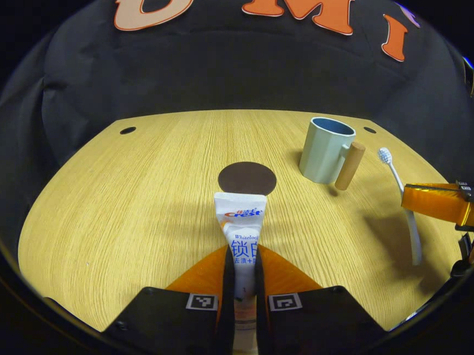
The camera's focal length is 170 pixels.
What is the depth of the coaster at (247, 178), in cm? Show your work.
Real size ~ 8.9 cm
Edges: (218, 175), (276, 180)
Size in the image = sqrt((276 - 218)**2 + (180 - 175)**2) = 58 px
Depth = focal length * real size / size in the image = 170 * 8.9 / 58 = 26.1 cm
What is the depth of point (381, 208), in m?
0.211
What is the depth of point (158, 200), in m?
0.223
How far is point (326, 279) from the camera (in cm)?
13.8
